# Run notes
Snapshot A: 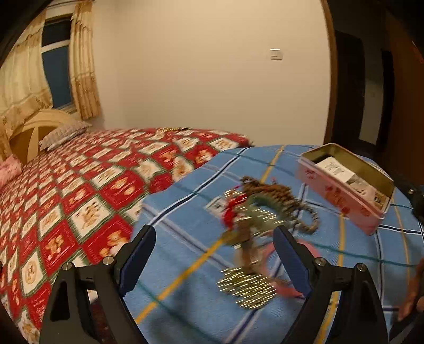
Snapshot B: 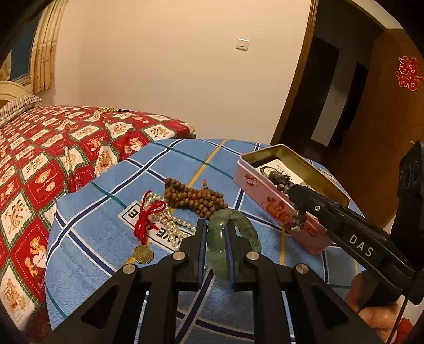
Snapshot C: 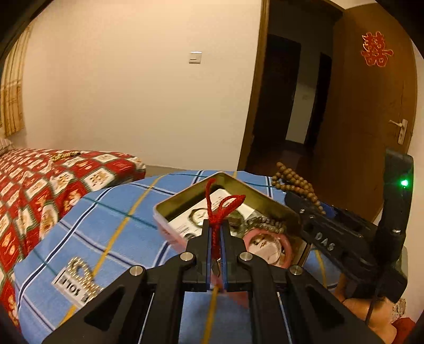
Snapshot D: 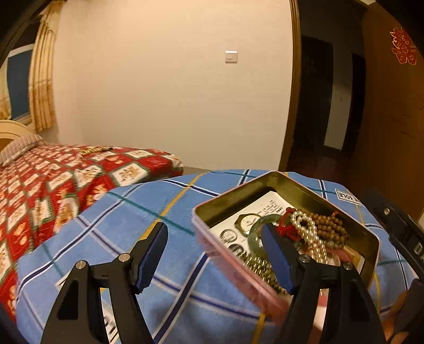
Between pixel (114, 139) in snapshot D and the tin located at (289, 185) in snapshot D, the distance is 1.815 meters.
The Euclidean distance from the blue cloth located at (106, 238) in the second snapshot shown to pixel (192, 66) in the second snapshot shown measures 1.353 meters.
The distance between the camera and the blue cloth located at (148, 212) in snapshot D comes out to 0.216 meters.
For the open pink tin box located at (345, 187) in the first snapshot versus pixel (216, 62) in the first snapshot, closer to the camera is the open pink tin box located at (345, 187) in the first snapshot.
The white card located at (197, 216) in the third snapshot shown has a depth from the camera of 0.261 meters.
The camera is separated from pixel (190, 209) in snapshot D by 0.231 meters.
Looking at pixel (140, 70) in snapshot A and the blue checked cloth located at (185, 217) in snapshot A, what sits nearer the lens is the blue checked cloth located at (185, 217) in snapshot A.
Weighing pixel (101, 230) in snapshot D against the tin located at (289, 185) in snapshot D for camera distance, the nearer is pixel (101, 230) in snapshot D.
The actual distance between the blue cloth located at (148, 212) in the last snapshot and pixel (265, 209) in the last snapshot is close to 0.169 meters.
